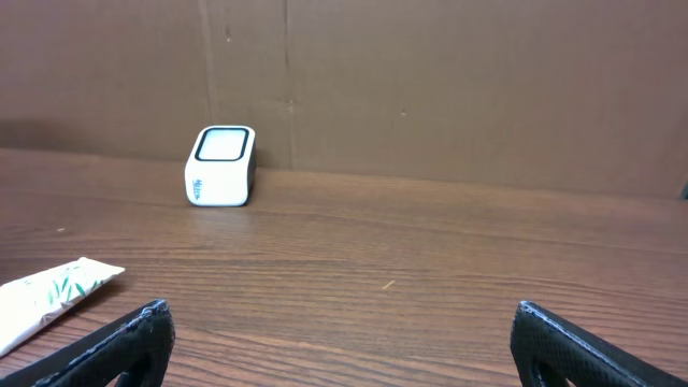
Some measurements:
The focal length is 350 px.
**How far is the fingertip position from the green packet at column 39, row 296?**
340mm

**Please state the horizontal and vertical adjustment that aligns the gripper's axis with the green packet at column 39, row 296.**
265mm to the left / 137mm down

